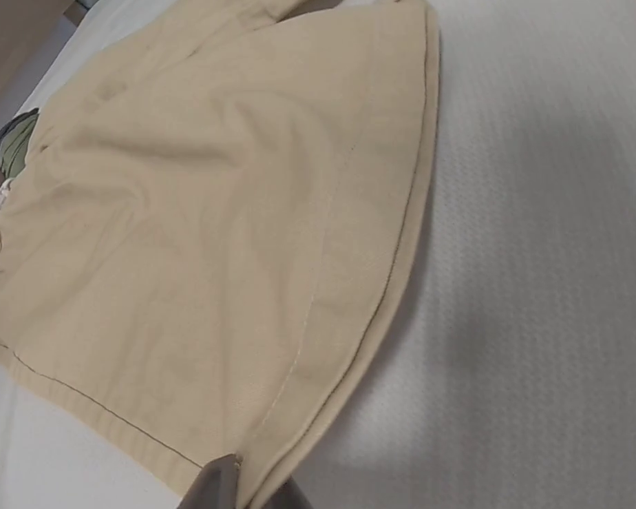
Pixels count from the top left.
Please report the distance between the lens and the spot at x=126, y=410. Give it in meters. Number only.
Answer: 0.124
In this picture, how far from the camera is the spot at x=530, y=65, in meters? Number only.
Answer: 0.112
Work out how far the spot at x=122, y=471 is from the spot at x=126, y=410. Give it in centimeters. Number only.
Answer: 2.5
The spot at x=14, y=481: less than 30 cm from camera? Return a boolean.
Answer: True
